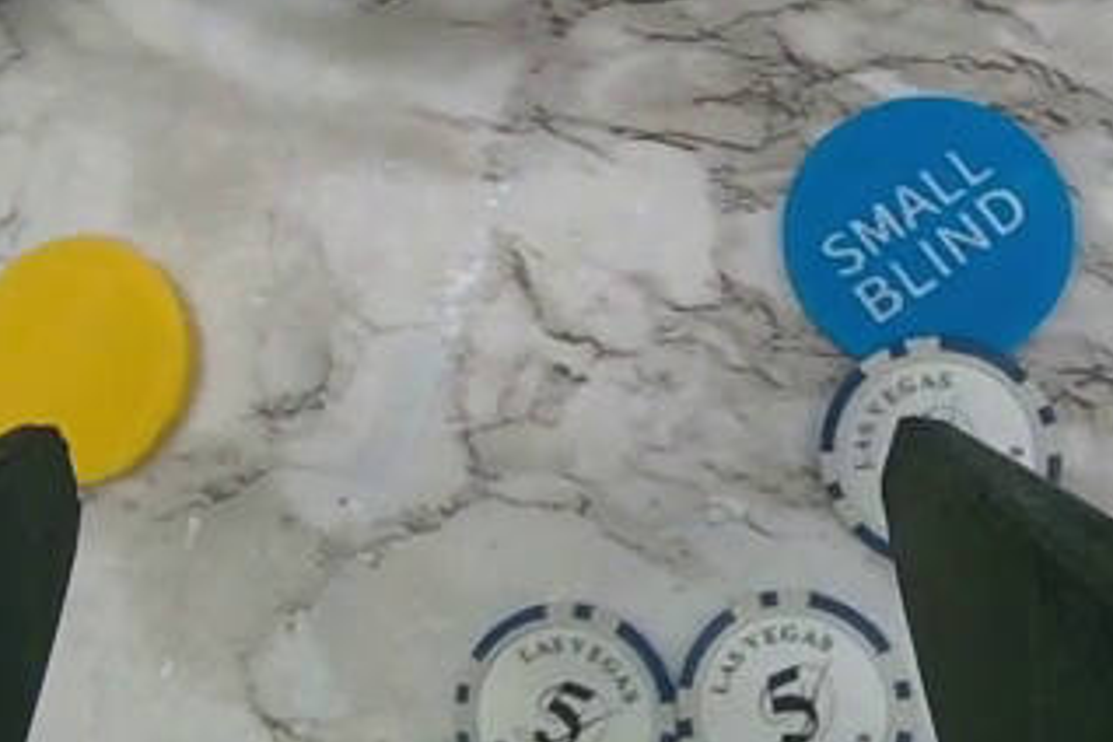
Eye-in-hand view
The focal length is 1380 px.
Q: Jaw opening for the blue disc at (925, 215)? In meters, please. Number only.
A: 0.050
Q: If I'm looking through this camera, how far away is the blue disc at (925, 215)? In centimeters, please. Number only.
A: 24.2
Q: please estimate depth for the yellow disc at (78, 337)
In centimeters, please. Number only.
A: 27.3
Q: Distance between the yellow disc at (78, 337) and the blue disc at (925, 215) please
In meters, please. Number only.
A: 0.164
